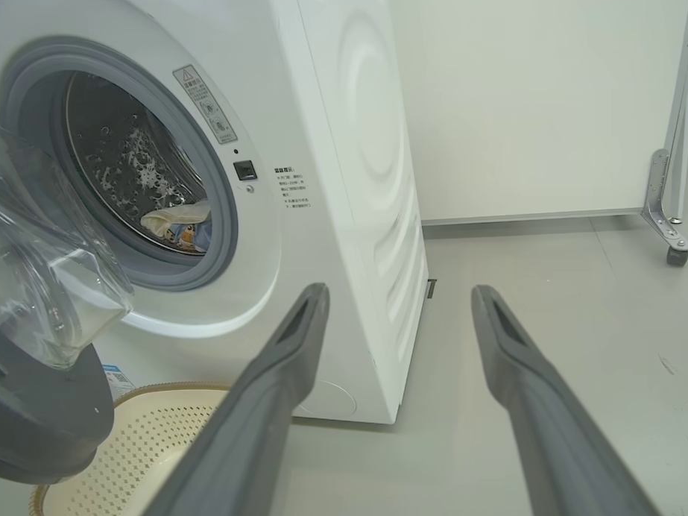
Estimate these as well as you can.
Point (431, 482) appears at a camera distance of 50.3 cm.
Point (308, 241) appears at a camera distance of 40.5 cm.
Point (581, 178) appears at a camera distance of 83.3 cm.
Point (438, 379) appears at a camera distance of 65.0 cm.
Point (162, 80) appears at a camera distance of 36.8 cm.
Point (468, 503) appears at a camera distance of 46.6 cm.
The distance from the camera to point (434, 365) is 67.9 cm.
